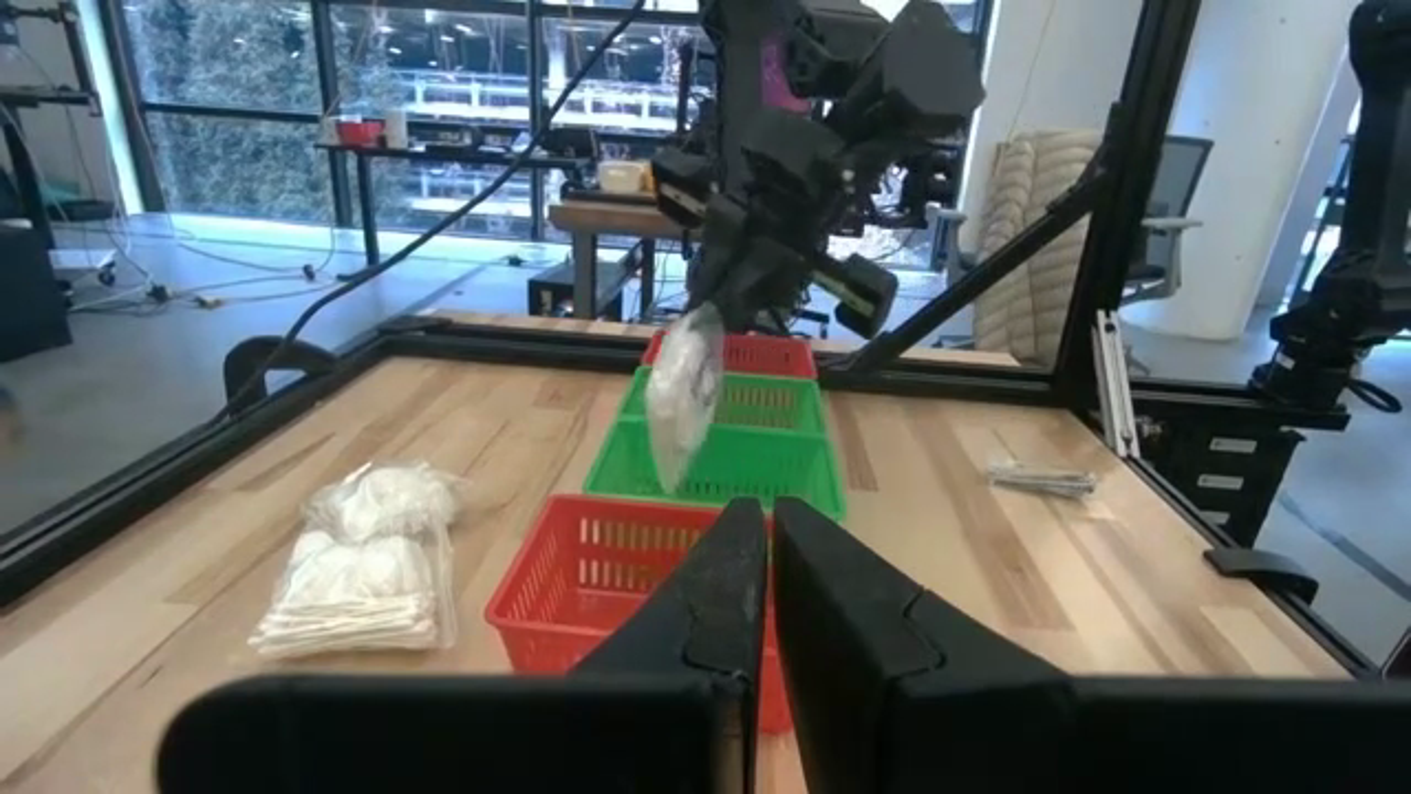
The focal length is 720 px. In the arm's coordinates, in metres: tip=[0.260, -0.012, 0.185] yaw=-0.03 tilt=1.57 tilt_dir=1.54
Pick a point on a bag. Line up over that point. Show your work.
Bag: pixel (688, 387)
Spot straight below the gripper: below the picture
Gap right in the picture: about -0.018 m
Gap up in the picture: about 0.278 m
Picture right, in the arm's axes = (cos(yaw), sin(yaw)) = (cos(-0.03), sin(-0.03)) = (1.000, -0.030)
Picture up, in the arm's axes = (-sin(yaw), cos(yaw)) = (0.030, 1.000)
Move = gap right * picture right + gap up * picture up = -0.018 * (1.000, -0.030) + 0.278 * (0.030, 1.000) = (-0.010, 0.279) m
New position = tip + move = (0.260, -0.012) + (-0.010, 0.279) = (0.250, 0.267) m
Distance to move = sqrt((-0.010)^2 + 0.279^2) = 0.279 m
Lined up before the move (within 0.02 m)? 0.279 >= 0.02, so no
